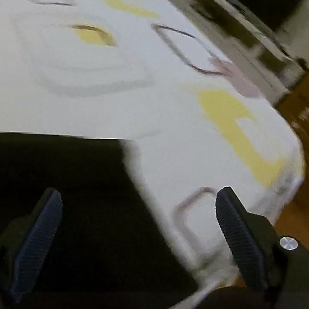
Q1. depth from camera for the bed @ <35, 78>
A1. 31.3 cm

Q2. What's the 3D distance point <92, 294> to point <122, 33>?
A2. 52.0 cm

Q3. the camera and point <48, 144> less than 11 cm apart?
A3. no

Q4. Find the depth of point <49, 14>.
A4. 42.5 cm

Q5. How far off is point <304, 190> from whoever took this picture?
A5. 150.0 cm

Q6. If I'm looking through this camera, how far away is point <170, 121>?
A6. 42.9 cm

